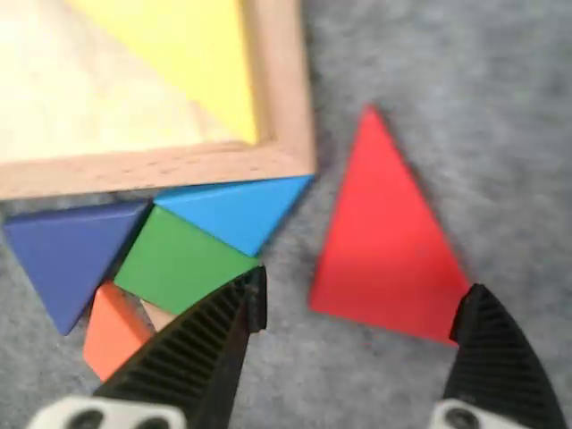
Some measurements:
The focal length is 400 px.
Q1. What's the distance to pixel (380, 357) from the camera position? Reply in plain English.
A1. The estimated depth of pixel (380, 357) from the camera is 16.0 cm.

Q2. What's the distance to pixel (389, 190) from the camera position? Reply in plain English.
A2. The estimated depth of pixel (389, 190) from the camera is 11.6 cm.

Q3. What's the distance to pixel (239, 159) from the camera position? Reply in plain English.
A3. The estimated depth of pixel (239, 159) from the camera is 11.1 cm.

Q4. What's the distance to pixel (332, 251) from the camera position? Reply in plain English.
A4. The estimated depth of pixel (332, 251) from the camera is 12.7 cm.

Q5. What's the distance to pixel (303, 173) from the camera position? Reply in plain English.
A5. The estimated depth of pixel (303, 173) from the camera is 11.4 cm.

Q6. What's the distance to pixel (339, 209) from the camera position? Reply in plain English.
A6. The estimated depth of pixel (339, 209) from the camera is 11.9 cm.

